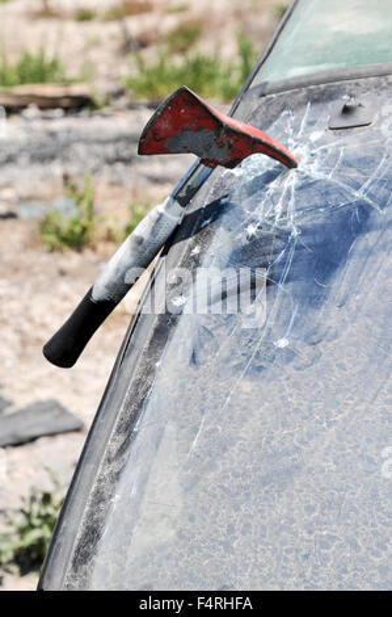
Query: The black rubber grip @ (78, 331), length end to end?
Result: about 0.3 feet
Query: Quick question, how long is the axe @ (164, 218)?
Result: about 1.2 feet
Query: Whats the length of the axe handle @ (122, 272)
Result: about 1.0 feet
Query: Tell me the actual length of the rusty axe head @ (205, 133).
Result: about 0.6 feet
